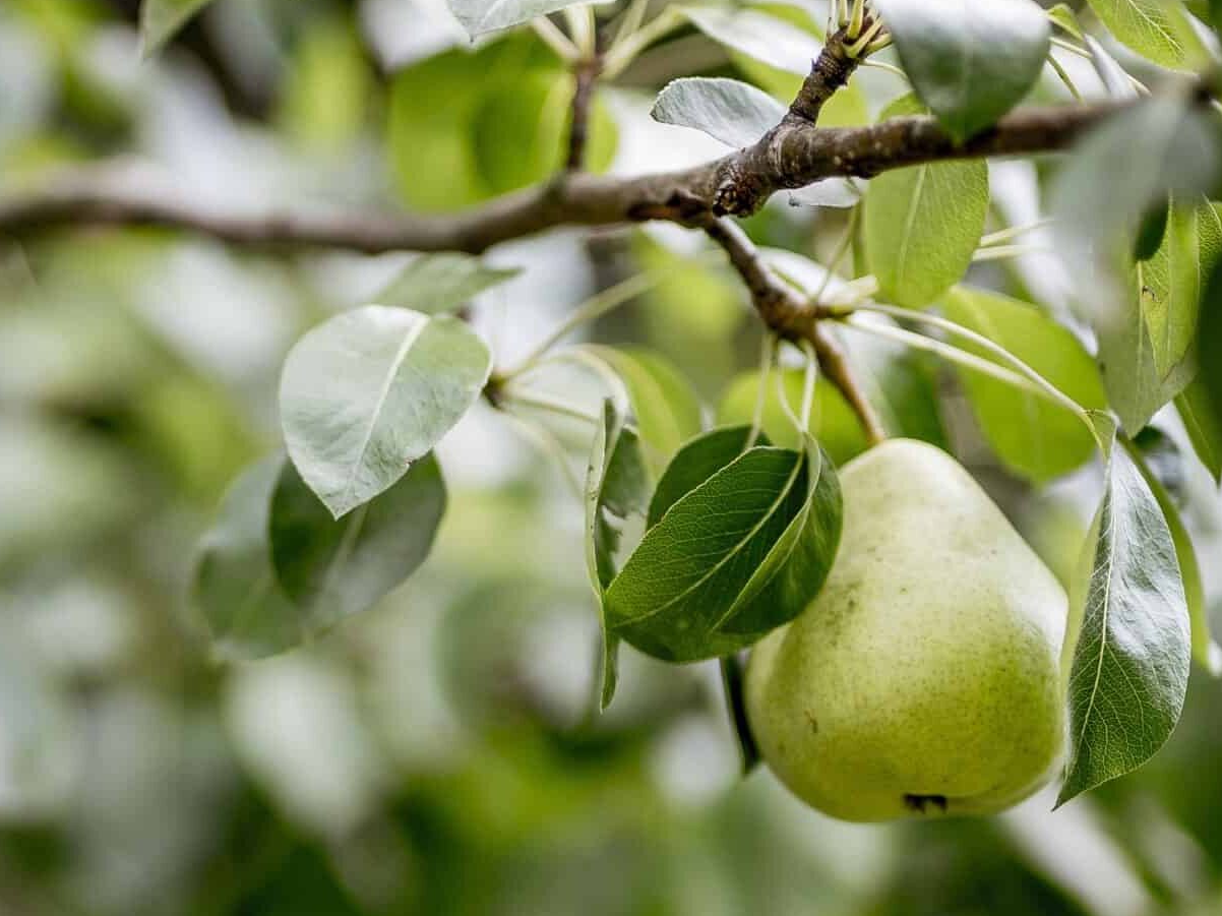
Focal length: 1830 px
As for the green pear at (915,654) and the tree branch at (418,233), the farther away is the tree branch.
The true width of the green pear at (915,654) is 57 mm.
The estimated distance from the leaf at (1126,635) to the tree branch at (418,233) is 205 mm.
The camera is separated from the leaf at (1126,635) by 338 mm.
